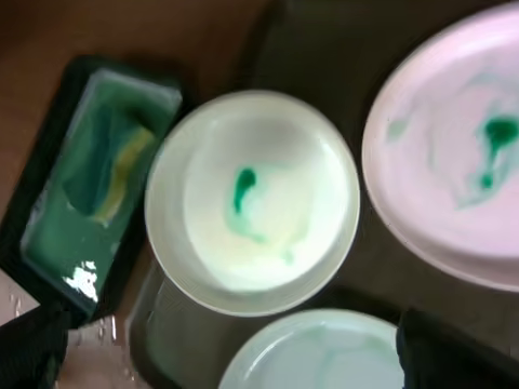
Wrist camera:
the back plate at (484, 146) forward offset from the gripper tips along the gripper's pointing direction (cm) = 16.9
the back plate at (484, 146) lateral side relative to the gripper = right
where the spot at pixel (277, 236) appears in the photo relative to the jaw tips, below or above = above
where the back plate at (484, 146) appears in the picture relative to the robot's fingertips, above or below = above
